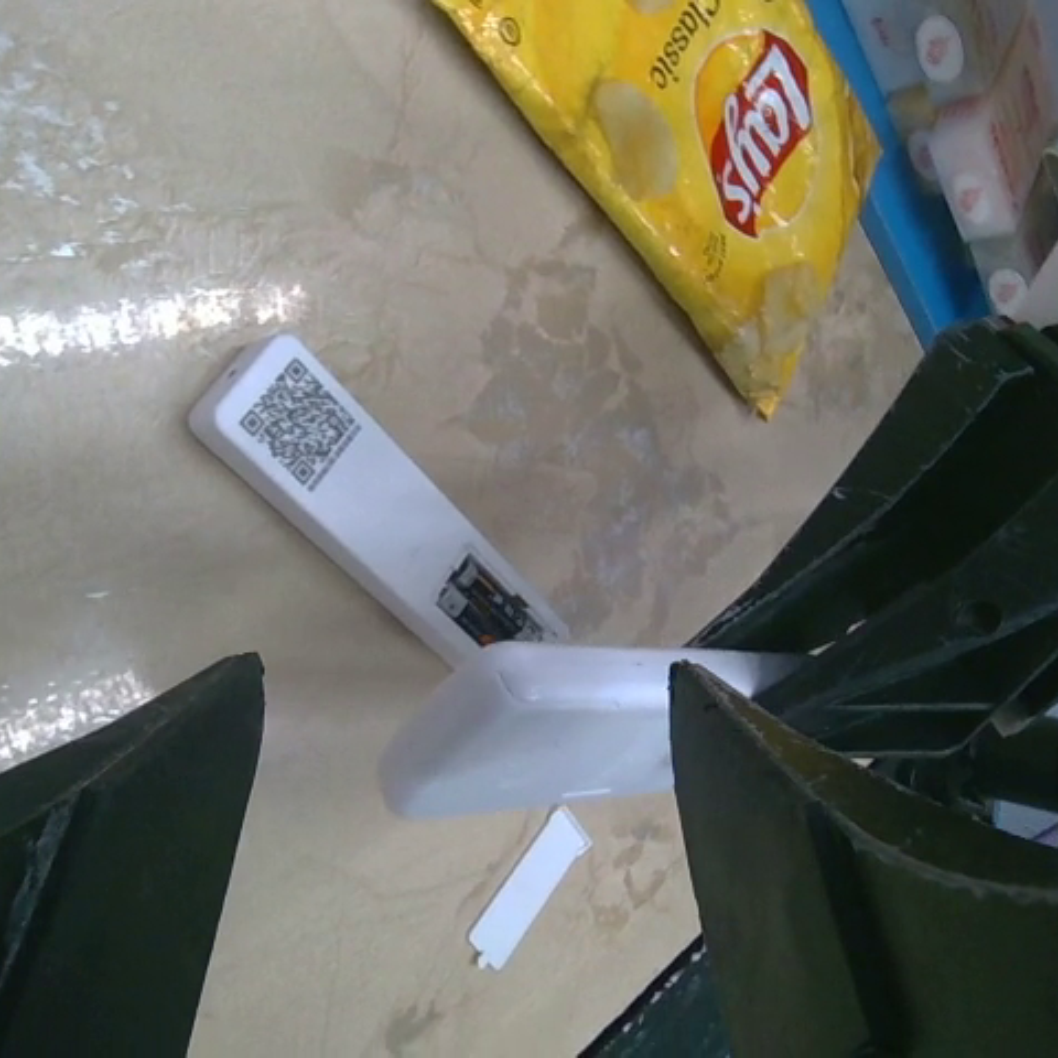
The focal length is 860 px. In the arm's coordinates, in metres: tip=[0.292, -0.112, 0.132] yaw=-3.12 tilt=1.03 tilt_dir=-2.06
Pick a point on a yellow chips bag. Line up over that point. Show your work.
Yellow chips bag: pixel (708, 122)
Spot straight below the gripper: (200, 619)
Offset right in the image ≈ 0.202 m
Offset up in the image ≈ 0.197 m
Image right, in the arm's axes = (cos(yaw), sin(yaw)) = (cos(-3.12), sin(-3.12)) = (-1.000, -0.022)
Image up, in the arm's axes = (-sin(yaw), cos(yaw)) = (0.022, -1.000)
Move = offset right · image right + offset up · image up = 0.202 · (-1.000, -0.022) + 0.197 · (0.022, -1.000) = (-0.198, -0.201) m
Target = tip + move = (0.292, -0.112) + (-0.198, -0.201) = (0.094, -0.313) m
Length of the move = √((-0.198)² + (-0.201)²) = 0.282 m
Lined up before moving (within 0.02 m)? 0.282 ≥ 0.02, so no
